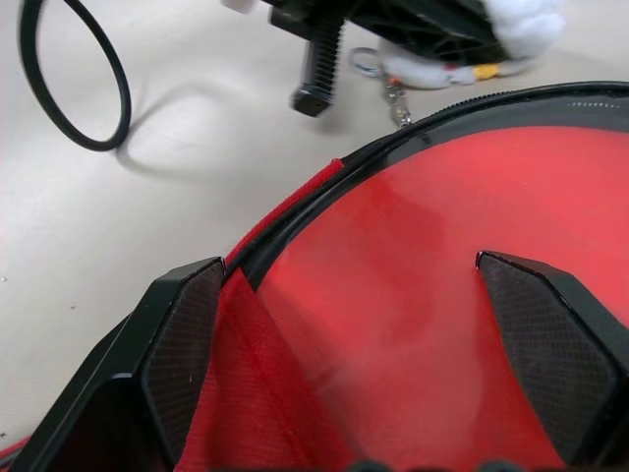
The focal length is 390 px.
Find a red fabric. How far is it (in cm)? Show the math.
Pixel: (335, 166)
Endpoints: (228, 254), (341, 161)
Apparent size = sqrt((341 - 228)**2 + (254 - 161)**2) = 146 px
Real size ~ 4.7 cm
Depth = focal length * real size / apparent size = 390 * 4.7 / 146 = 12.6 cm
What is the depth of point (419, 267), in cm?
10.8
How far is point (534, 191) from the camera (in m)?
0.115
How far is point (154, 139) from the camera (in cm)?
17.2
